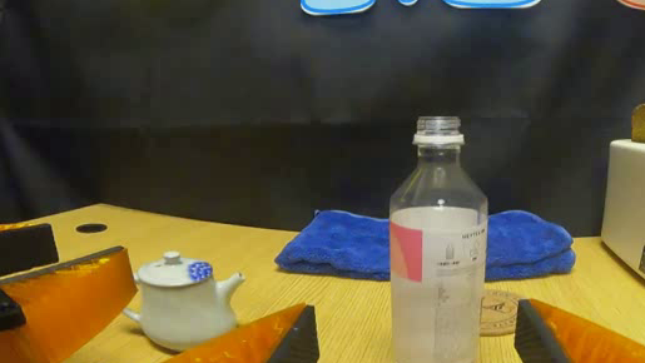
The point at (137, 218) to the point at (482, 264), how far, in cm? 62.6
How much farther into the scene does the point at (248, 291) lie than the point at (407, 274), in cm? 19.7
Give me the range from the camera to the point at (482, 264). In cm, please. 21.6
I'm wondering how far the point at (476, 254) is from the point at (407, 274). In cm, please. 4.1
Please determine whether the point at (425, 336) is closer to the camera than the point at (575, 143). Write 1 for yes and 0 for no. 1
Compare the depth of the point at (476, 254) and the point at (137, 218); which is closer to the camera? point at (476, 254)
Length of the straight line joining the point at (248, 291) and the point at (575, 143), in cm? 47.8
